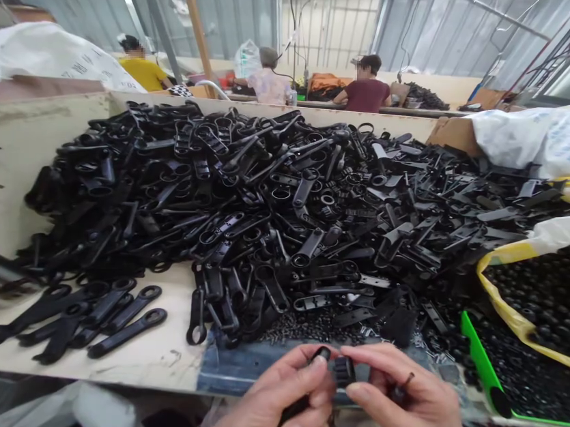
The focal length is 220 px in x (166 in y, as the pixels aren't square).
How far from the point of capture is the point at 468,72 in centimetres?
237.7

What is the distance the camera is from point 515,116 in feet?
1.397

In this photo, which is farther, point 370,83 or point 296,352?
point 370,83

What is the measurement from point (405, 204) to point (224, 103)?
484 millimetres

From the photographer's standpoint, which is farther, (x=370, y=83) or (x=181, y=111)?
(x=370, y=83)

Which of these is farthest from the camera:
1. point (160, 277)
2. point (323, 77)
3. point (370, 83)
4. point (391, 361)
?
point (323, 77)

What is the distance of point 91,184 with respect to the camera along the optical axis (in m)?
0.406

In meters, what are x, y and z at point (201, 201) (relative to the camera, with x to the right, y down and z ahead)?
(-0.159, -0.030, 0.431)

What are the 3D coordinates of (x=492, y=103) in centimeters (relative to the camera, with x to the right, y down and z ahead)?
(215.2, -150.7, 213.5)

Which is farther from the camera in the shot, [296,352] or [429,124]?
[429,124]

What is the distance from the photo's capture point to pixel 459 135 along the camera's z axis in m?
0.489

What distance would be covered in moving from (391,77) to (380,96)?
876 mm

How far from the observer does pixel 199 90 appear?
90.4 cm

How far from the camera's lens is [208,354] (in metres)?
0.289

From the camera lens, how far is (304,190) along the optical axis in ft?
1.255

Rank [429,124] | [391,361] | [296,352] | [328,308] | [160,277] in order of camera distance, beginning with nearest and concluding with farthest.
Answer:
[391,361] < [296,352] < [328,308] < [160,277] < [429,124]

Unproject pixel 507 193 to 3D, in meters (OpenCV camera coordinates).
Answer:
(0.481, -0.057, 0.430)

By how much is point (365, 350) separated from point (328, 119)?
0.544 m

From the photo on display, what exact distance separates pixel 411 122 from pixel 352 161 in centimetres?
20.2

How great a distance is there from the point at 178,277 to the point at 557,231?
614 mm

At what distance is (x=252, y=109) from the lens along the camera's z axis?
50.4cm

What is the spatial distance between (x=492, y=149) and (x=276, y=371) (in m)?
0.692

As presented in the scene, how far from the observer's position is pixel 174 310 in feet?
1.137
